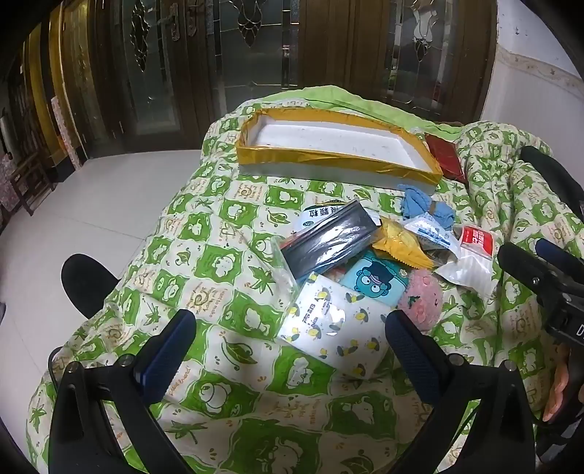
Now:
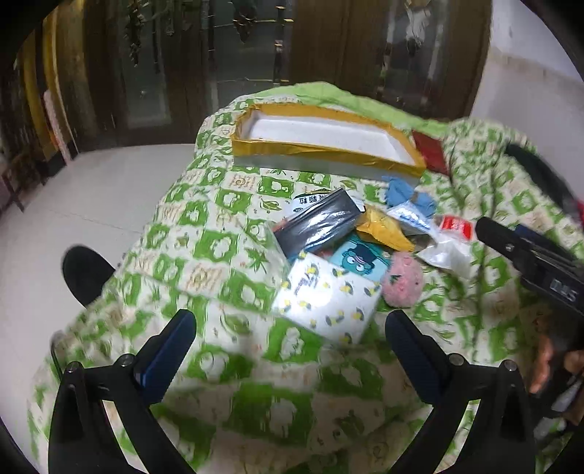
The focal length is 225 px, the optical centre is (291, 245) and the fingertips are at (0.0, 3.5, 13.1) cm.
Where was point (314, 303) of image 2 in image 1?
[324, 332]
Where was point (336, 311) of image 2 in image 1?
[349, 341]
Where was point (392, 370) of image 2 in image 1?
[407, 403]
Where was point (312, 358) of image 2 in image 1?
[321, 389]
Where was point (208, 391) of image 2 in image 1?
[208, 427]
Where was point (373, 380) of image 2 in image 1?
[386, 416]
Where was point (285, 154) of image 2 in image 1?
[294, 162]
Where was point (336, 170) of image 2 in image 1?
[348, 178]
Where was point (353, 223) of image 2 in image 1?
[369, 240]
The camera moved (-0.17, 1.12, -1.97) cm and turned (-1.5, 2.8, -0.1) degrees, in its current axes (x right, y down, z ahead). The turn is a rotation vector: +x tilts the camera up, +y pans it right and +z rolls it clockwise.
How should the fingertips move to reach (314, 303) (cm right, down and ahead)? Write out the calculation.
Same point in image 1: (324, 332)
Lens distortion: too large to triangulate
Estimated depth ≈ 16.5 cm
Right of the camera = (x − centre x) × depth ÷ focal length = (314 − 291) × 16.5 ÷ 225 = 1.7 cm
Down from the camera = (y − centre y) × depth ÷ focal length = (303 − 245) × 16.5 ÷ 225 = 4.3 cm
Offset = (right, down, depth) − fingertips = (1.7, 4.3, 16.5) − (0.0, 3.5, 13.1) = (1.7, 0.8, 3.4) cm
Between the fingers? no
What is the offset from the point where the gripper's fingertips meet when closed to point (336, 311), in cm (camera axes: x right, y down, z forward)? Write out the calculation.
Same point in image 1: (349, 341)
Lens distortion: too large to triangulate
Estimated depth ≈ 16.0 cm
Right of the camera ≈ 3.4 cm
Down from the camera ≈ 5.0 cm
Offset = (right, down, depth) − fingertips = (3.4, 5.0, 16.0) − (0.0, 3.5, 13.1) = (3.4, 1.5, 2.9) cm
Between the fingers? no
